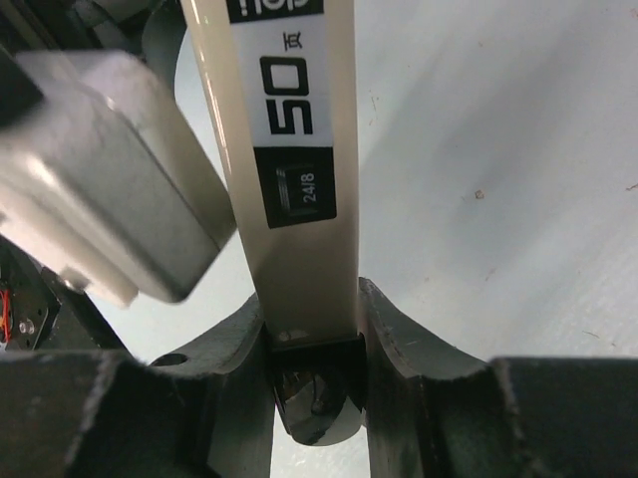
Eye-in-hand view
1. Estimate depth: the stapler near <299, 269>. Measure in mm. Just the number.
94
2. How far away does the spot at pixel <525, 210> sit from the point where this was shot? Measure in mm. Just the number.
170
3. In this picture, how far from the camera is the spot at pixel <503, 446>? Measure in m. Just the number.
0.031
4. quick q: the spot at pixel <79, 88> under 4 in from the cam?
Yes.
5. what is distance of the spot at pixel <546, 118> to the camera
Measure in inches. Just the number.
6.5
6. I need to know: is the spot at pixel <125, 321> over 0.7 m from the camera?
No.
